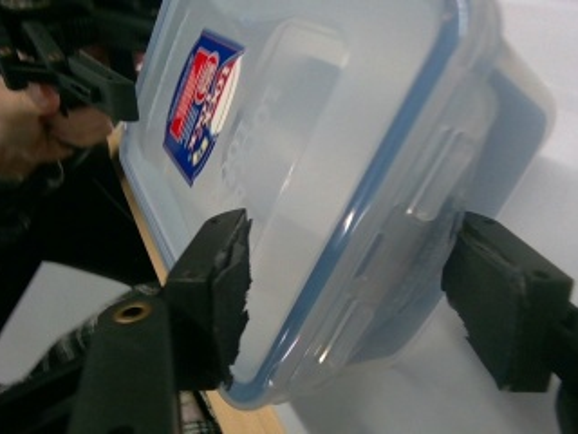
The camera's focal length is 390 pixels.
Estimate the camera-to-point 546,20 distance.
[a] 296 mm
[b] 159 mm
[b] 159 mm

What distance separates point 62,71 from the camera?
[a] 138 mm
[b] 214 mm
[b] 214 mm

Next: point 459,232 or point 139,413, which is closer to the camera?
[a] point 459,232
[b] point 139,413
[b] point 139,413

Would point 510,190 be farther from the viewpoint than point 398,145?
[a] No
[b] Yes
[b] Yes

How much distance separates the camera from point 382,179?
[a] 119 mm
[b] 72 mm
[b] 72 mm

